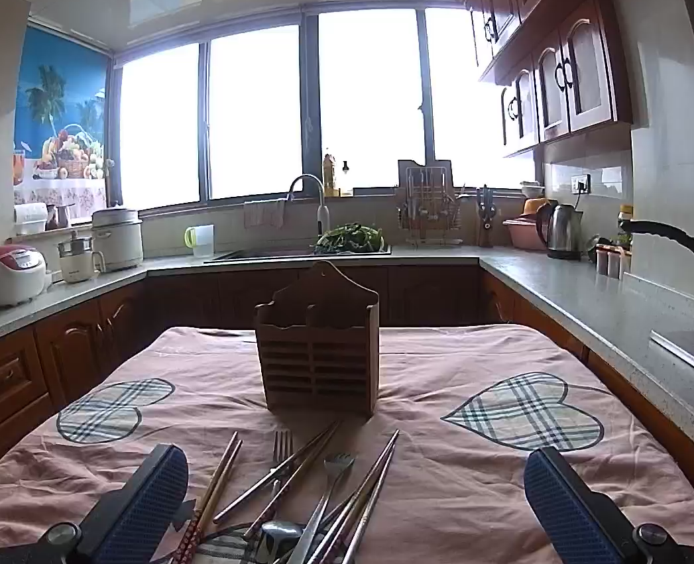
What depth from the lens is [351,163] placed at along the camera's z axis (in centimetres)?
224.3

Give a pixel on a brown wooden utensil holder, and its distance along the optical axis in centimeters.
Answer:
(321,352), 48.3 centimeters

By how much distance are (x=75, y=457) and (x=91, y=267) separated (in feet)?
4.82

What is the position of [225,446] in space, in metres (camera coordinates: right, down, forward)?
(-0.138, 0.183, 0.420)

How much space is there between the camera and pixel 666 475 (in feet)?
0.92

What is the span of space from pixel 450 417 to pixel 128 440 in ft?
1.31

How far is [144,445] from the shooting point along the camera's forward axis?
1.339 feet

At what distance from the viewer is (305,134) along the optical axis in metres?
2.24

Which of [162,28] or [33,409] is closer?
[33,409]

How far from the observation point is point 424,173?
6.158ft

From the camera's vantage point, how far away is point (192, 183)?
7.711 ft

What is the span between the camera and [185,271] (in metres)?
1.65

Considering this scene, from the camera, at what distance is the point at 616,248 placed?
104.9 cm

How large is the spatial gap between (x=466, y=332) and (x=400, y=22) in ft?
6.92

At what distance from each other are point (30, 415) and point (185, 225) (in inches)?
57.64

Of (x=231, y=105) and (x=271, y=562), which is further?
(x=231, y=105)

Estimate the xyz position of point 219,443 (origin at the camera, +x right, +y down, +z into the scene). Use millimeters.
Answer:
(-147, 180, 423)

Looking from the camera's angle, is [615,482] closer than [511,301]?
Yes

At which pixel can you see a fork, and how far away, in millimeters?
[281,458], 397 millimeters

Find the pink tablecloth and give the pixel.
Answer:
[450, 510]
